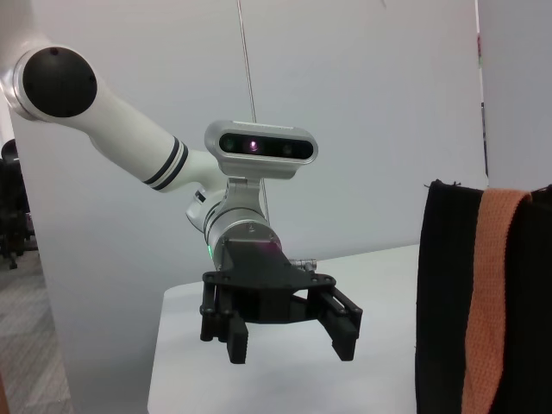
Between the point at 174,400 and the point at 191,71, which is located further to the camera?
the point at 191,71

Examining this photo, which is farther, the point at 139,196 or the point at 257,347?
the point at 139,196

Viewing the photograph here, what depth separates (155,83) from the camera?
86.4 cm

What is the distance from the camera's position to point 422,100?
0.931m

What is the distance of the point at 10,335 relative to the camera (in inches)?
101.39

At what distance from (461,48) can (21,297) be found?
305.4 centimetres

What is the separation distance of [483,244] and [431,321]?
1.97 inches

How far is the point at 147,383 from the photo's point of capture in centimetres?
93.1

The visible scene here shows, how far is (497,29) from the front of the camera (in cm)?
86.6

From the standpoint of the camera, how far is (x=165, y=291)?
2.787 feet

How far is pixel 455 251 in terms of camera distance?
22.8 centimetres

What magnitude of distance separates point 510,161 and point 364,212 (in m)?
0.257

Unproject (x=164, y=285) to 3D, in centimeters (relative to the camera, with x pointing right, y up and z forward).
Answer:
(-20.4, -13.5, 90.7)

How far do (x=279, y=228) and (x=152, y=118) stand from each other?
0.948ft

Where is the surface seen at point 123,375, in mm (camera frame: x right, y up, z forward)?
(-277, -294, 923)

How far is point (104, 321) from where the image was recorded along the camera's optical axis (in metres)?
0.903
